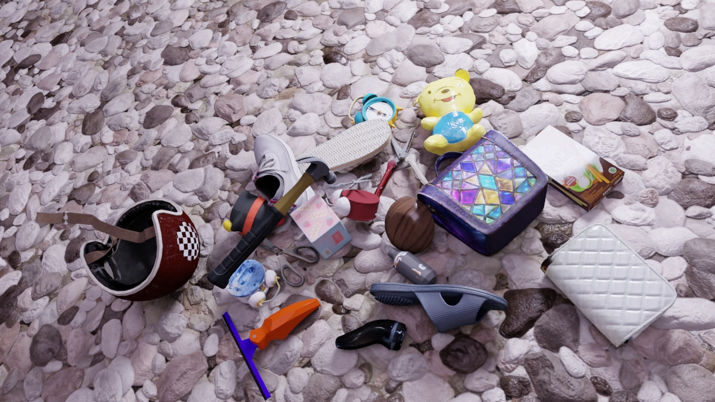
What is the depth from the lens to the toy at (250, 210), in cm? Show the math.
Edges: (258, 196), (229, 231)
True span across the line of sight ≈ 10.4 cm
Span in pixels = √((258 - 229)² + (231 - 196)²) = 45 px
Focal length ≈ 510 px
Depth = focal length × true span / span in pixels = 510 × 10.4 / 45 = 117.9 cm
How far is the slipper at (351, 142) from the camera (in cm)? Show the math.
Edges: (300, 156), (391, 129)
True span across the line of sight ≈ 22.7 cm
Span in pixels = √((391 - 300)² + (156 - 129)²) = 95 px
Depth = focal length × true span / span in pixels = 510 × 22.7 / 95 = 121.9 cm
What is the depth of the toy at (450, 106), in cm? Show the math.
Edges: (442, 78), (458, 152)
True span across the line of sight ≈ 17.5 cm
Span in pixels = √((458 - 442)² + (152 - 78)²) = 76 px
Depth = focal length × true span / span in pixels = 510 × 17.5 / 76 = 117.4 cm
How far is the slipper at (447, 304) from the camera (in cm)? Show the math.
Edges: (375, 298), (507, 303)
True span across the line of sight ≈ 24.9 cm
Span in pixels = √((507 - 375)² + (303 - 298)²) = 132 px
Depth = focal length × true span / span in pixels = 510 × 24.9 / 132 = 96.2 cm
